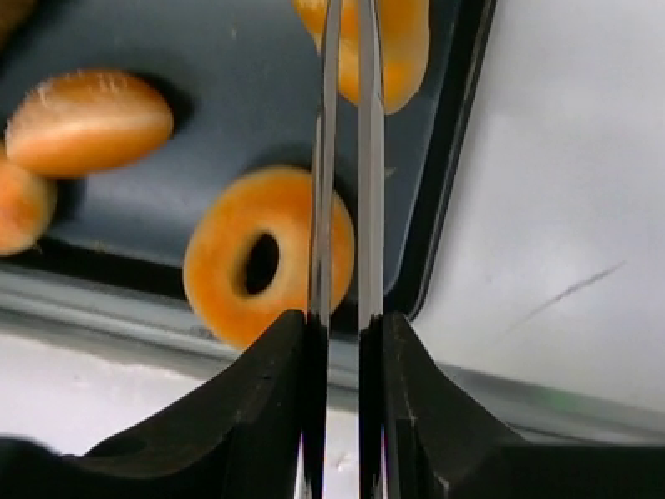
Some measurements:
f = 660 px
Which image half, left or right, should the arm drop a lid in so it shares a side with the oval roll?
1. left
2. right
1
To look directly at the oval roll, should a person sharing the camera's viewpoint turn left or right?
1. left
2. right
1
